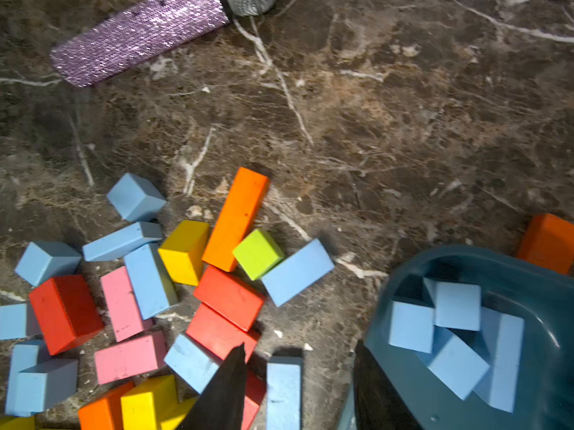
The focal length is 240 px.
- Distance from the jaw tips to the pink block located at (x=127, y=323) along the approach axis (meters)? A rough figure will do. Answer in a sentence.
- Depth-wise, along the approach, the pink block located at (x=127, y=323) lies in front of the fingers by 0.10 meters.
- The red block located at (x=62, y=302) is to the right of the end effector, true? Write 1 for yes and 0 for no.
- 0
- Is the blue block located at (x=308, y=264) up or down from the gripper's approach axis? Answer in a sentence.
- In the gripper's own frame, the vertical direction toward the blue block located at (x=308, y=264) is down.
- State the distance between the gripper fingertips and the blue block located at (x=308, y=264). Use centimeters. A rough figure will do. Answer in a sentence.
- From the end effector fingertips to the blue block located at (x=308, y=264) it is 12 centimeters.
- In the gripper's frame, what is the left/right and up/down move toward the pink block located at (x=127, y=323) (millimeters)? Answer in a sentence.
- The alignment correction needed for the pink block located at (x=127, y=323) in the end effector's frame is 159 millimeters to the left and 94 millimeters down.
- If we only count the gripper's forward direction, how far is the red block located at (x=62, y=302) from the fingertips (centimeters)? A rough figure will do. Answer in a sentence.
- In the gripper's forward direction, the gap from the tips to the red block located at (x=62, y=302) measures 10 centimeters.
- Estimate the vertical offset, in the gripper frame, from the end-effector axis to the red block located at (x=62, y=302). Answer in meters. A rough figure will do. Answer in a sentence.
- The TCP, moving up or down in gripper coordinates to center on the red block located at (x=62, y=302), needs to go 0.07 meters down.
